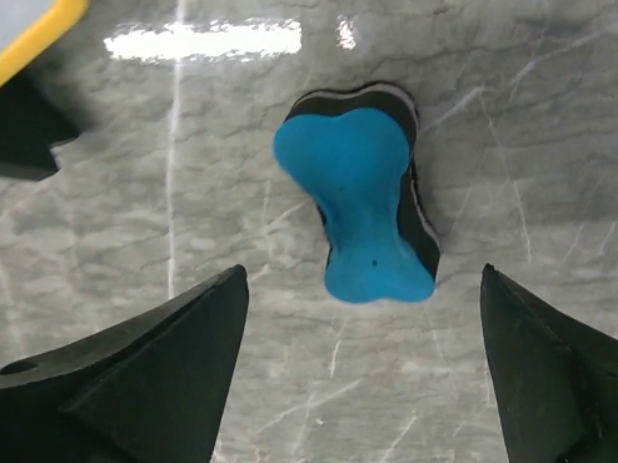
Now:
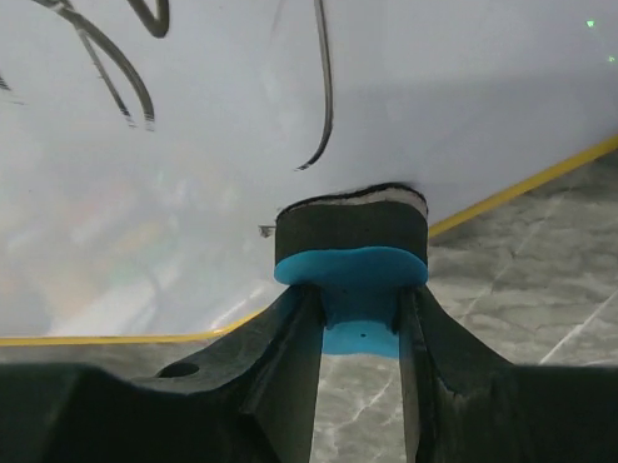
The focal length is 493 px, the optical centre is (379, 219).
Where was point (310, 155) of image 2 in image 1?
out of view
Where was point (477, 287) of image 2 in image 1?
[62, 235]
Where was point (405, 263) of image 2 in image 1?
moved
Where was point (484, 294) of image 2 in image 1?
[75, 242]
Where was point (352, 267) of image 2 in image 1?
moved
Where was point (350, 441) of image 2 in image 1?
hidden
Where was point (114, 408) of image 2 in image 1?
on the gripper
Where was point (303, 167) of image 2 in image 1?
out of view
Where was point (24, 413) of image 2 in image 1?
on the gripper
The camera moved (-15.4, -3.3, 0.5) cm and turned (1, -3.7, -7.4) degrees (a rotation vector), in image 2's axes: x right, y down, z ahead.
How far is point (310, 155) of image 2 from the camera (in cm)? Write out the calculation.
In image 1: out of view, so can't triangulate
Estimated depth ≈ 13.3 cm
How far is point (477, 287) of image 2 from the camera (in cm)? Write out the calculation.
In image 1: (62, 235)
Lens distortion: small
Without the rotation = (62, 235) rotated by (-1, 3.7, 7.4) degrees = (105, 205)
Parallax in x = 105 - 477 = -372 px
Pixels from centre = 105 - 379 = -274 px
Depth = (focal length × move right - pixels from centre × move ahead) / parallax = (493 × (-15.4) - (-274) × 0.5) / (-372) = (-7592.2 - (-137)) / (-372) = -7455.2 / (-372) = 20.0 cm
